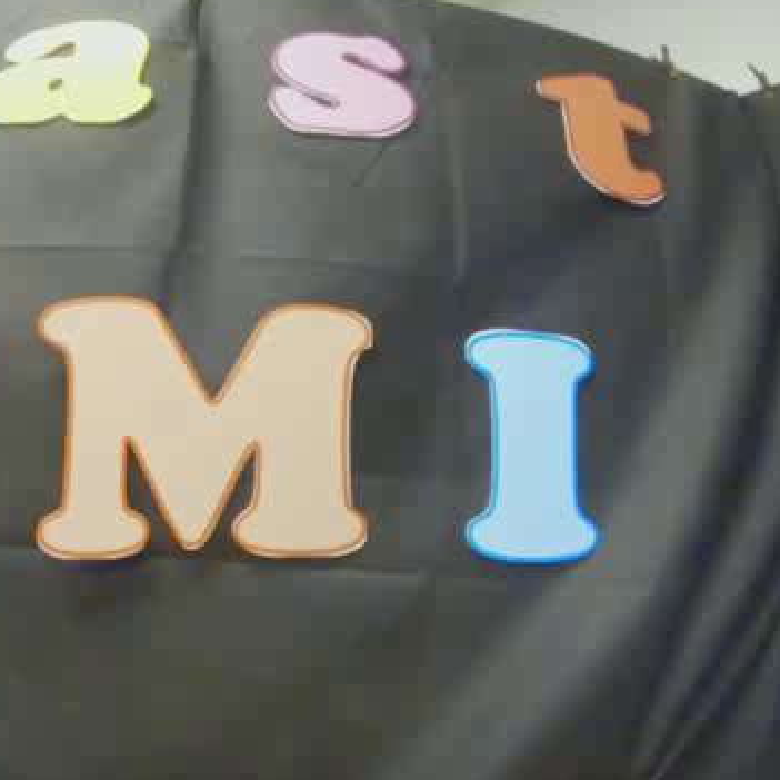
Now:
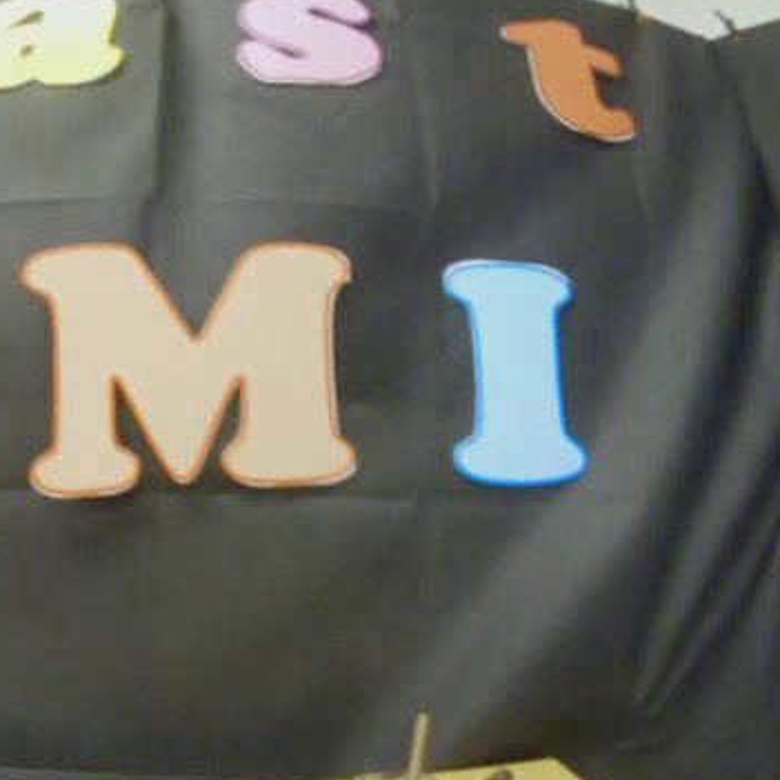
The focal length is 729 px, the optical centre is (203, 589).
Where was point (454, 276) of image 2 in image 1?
[476, 345]
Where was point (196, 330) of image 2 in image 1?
[213, 392]
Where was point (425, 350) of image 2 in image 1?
[443, 420]
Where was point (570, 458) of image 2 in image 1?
[581, 536]
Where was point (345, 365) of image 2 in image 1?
[361, 434]
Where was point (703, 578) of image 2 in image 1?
[705, 655]
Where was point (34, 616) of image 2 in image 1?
[33, 675]
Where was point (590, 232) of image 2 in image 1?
[613, 300]
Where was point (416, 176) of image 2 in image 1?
[444, 238]
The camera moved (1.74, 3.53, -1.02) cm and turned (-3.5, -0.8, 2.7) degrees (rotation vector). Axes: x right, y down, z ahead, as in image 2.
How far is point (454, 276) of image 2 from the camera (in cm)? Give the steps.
In image 1: (476, 345)
Lens distortion: too large to triangulate
Depth ≈ 77.9 cm
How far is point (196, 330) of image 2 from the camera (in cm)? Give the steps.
In image 1: (213, 392)
Lens distortion: too large to triangulate
Depth ≈ 78.5 cm
